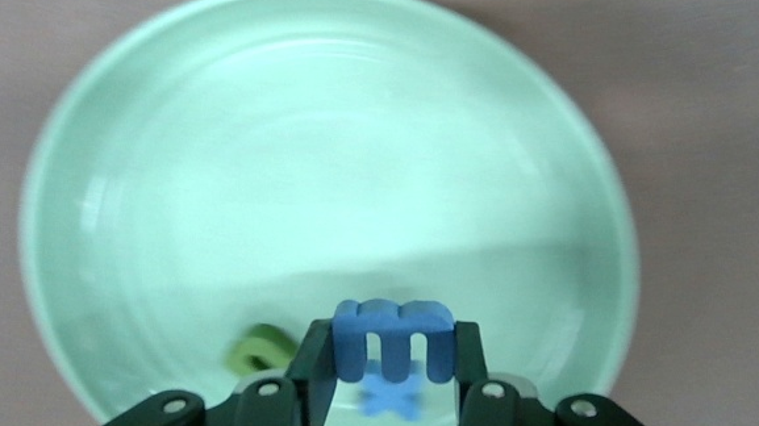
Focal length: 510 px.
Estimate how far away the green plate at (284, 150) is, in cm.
15.9
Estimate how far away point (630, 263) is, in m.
0.16
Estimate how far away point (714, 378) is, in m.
0.20
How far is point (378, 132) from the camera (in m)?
0.17
